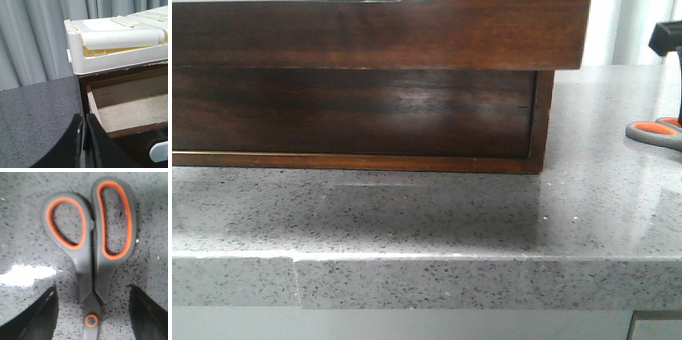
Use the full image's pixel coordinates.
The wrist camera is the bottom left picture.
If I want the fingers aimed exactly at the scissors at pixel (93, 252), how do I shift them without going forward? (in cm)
0.1 centimeters left / 2.1 centimeters up
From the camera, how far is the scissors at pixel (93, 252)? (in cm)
14.3 centimeters
